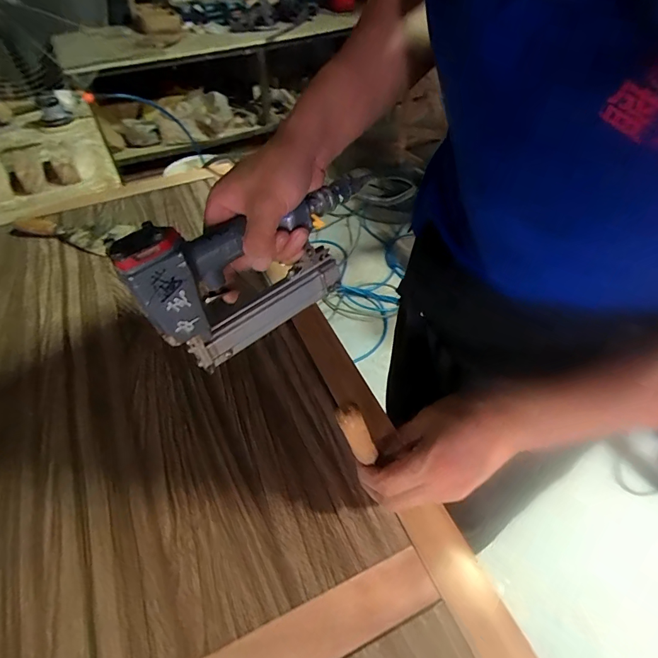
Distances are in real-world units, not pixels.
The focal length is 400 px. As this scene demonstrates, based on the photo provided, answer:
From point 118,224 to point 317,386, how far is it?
504mm

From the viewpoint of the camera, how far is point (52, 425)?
47.0 cm

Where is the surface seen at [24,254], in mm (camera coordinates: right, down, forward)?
(-526, -129, 694)

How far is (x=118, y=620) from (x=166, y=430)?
0.18 m

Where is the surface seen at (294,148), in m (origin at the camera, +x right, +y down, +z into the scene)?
(-0.030, -0.153, 0.339)

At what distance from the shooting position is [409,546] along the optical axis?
0.37m

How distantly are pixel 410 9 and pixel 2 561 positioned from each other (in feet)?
2.10

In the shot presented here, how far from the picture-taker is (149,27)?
2054mm

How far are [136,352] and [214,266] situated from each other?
0.28 metres

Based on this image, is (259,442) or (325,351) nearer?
(259,442)

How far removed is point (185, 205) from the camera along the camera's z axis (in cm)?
76.0

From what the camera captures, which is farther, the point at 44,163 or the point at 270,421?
the point at 44,163

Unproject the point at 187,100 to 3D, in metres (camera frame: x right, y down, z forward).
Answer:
(-0.809, -1.306, 2.294)

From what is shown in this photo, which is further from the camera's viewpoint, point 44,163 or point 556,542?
point 556,542

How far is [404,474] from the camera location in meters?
0.33

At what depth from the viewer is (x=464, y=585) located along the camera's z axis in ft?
1.14

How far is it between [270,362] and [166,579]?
0.813ft

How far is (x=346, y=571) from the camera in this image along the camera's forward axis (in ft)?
1.18

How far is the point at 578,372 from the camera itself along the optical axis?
0.32 meters

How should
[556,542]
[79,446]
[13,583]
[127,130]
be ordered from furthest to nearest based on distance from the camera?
1. [127,130]
2. [556,542]
3. [79,446]
4. [13,583]

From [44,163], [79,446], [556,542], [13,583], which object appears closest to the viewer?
[13,583]

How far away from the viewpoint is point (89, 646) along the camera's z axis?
329 mm

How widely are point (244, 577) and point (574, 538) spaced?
1.19 metres
